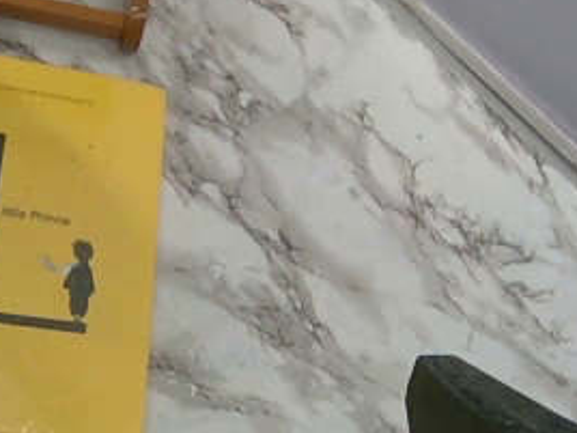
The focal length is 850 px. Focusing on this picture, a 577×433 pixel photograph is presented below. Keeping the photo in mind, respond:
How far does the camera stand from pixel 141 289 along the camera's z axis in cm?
44.2

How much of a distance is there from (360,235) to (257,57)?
13.6cm

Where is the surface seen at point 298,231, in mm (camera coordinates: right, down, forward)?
(5, 9, 510)

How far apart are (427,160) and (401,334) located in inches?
5.03

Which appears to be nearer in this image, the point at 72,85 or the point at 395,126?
the point at 72,85

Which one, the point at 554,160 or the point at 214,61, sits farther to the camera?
the point at 554,160

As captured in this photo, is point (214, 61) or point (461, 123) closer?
point (214, 61)

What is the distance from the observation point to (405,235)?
536 millimetres

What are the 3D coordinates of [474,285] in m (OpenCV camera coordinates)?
(0.114, 0.043, 0.538)

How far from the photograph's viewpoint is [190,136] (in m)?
0.513

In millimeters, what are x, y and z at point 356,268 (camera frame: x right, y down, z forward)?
(39, 31, 513)

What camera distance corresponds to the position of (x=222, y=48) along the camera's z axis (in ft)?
1.814

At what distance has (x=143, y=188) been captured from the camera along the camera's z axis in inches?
18.52

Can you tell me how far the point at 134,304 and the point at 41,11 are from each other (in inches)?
7.22

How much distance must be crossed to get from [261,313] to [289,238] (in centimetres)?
5.3

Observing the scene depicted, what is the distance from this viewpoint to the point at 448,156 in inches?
22.80

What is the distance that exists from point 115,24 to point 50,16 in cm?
3.8

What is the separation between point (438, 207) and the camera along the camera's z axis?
21.86 inches

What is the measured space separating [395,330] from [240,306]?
9.5cm

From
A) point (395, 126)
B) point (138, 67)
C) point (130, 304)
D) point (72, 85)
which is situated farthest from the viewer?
point (395, 126)

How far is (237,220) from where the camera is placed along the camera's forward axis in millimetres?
498

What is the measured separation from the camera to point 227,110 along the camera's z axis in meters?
0.532

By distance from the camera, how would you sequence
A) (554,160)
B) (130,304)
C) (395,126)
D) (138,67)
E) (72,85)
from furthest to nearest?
(554,160)
(395,126)
(138,67)
(72,85)
(130,304)
